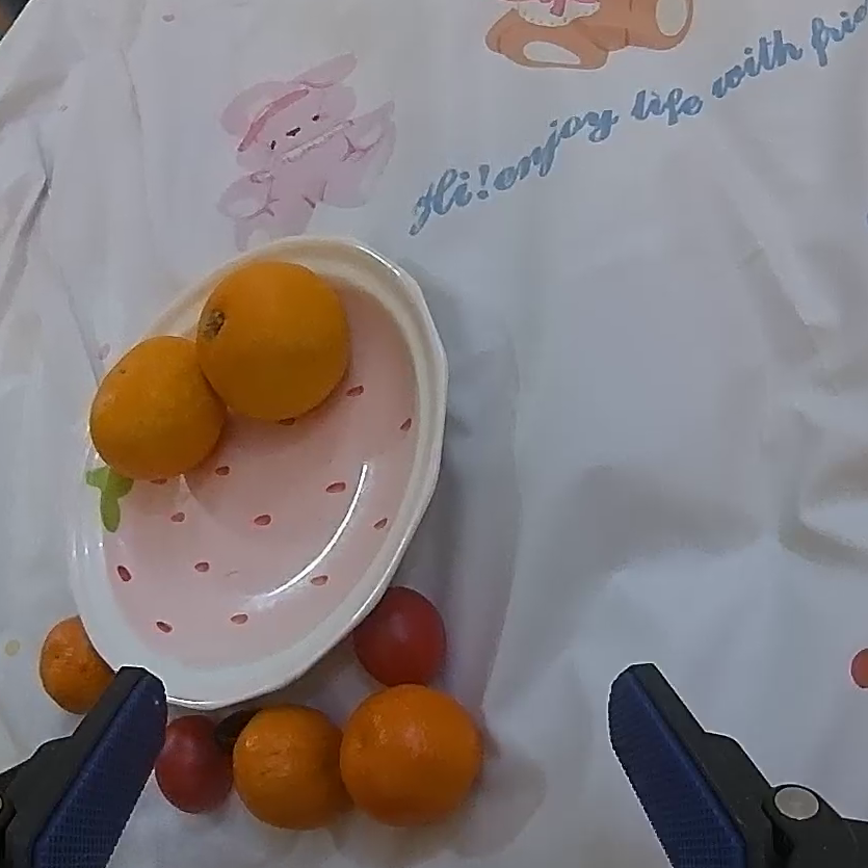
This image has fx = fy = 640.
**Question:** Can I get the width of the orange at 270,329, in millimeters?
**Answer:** It's about 58 millimeters across.

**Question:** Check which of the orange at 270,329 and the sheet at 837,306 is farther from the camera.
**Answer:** That would be the orange.

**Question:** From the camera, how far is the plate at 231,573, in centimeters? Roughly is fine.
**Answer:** Its depth is about 26 centimeters.

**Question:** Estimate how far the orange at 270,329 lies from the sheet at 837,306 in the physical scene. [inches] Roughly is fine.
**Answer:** Roughly 8 inches in a straight line.

